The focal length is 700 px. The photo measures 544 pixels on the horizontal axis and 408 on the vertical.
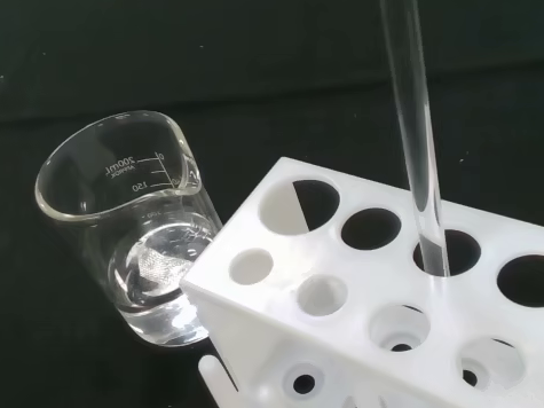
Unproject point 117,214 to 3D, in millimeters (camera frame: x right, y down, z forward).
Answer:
(-62, 4, 279)

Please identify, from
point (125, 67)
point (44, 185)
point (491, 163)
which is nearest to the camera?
point (44, 185)

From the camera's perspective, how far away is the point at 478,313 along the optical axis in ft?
0.701

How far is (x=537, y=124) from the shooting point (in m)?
0.389

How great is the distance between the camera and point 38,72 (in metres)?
0.580

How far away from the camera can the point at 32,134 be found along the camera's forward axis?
0.515m

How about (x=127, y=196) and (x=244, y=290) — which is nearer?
(x=244, y=290)

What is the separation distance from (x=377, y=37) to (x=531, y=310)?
314mm

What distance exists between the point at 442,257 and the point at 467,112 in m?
0.215

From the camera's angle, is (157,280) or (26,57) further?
(26,57)

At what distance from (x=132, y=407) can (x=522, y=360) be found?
194mm

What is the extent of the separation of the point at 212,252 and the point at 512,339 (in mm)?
109

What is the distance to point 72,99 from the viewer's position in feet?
1.762

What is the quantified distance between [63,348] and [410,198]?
208mm

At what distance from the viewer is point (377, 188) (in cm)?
26.1

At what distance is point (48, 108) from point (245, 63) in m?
0.157

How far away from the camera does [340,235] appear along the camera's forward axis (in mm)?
248

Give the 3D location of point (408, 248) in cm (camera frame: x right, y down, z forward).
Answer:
(4.6, 1.5, 23.6)

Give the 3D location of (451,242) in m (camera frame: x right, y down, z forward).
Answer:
(0.062, 0.013, 0.244)

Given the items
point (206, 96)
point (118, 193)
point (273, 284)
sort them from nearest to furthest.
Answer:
point (273, 284), point (118, 193), point (206, 96)

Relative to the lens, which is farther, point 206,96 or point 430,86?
point 206,96

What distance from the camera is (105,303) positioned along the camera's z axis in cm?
37.9

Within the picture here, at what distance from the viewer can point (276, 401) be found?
0.251 meters
